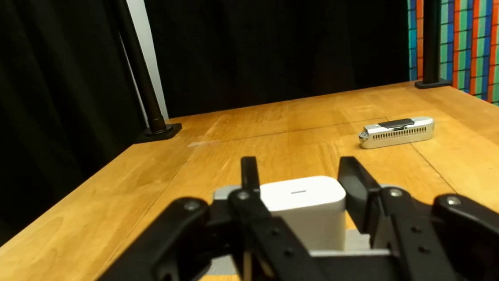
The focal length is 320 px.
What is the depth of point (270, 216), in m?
0.104
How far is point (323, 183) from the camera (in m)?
0.164
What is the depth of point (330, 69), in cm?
73.0
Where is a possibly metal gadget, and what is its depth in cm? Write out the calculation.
Location: (406, 130)
Edges: (359, 138), (433, 126)
Size in the image = sqrt((433 - 359)**2 + (138 - 126)**2) = 75 px
Actual size ~ 9.1 cm
Distance from the camera = focal length * actual size / size in the image = 320 * 9.1 / 75 = 38.8 cm
